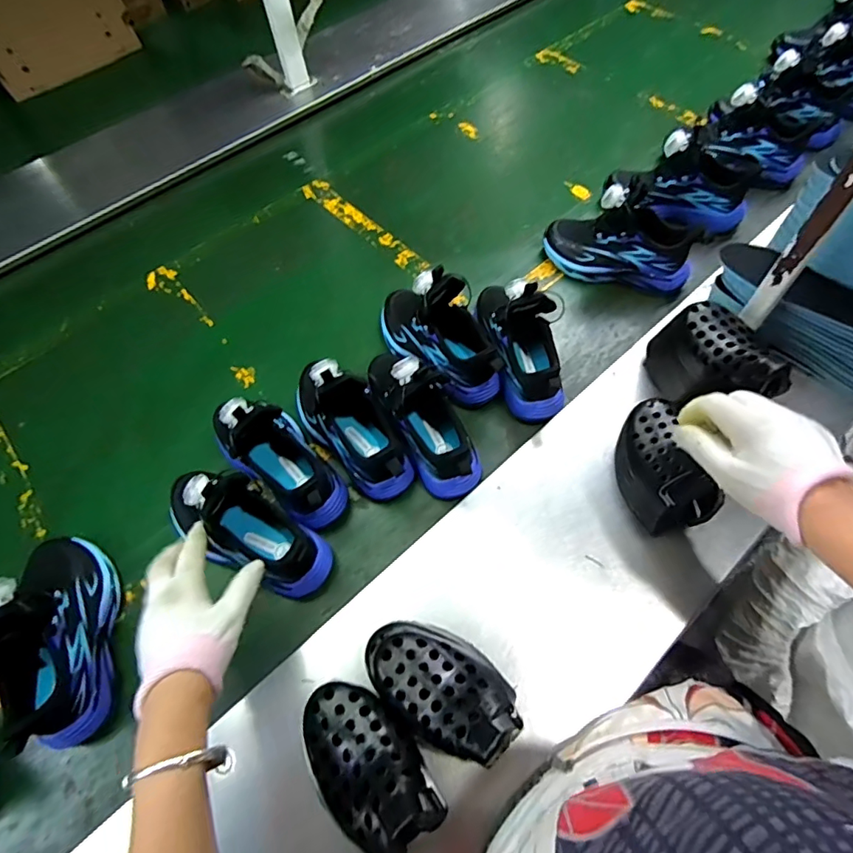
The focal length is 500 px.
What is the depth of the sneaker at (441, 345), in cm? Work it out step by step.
Edges: (420, 273), (481, 407)
True size across the line of sight ≈ 18.0 cm
Size in the image = sqrt((481 - 420)^2 + (407 - 273)^2) = 147 px
Distance = focal length * true size / size in the image = 500 * 18.0 / 147 = 61.2 cm
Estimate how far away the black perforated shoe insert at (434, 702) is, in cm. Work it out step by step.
Edges: (380, 627), (499, 758)
True size across the line of sight ≈ 14.9 cm
Size in the image = sqrt((499 - 380)^2 + (758 - 627)^2) = 177 px
Distance = focal length * true size / size in the image = 500 * 14.9 / 177 = 42.1 cm
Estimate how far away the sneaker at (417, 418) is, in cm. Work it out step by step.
Edges: (387, 353), (465, 496)
True size across the line of sight ≈ 18.5 cm
Size in the image = sqrt((465 - 387)^2 + (496 - 353)^2) = 163 px
Distance = focal length * true size / size in the image = 500 * 18.5 / 163 = 56.7 cm
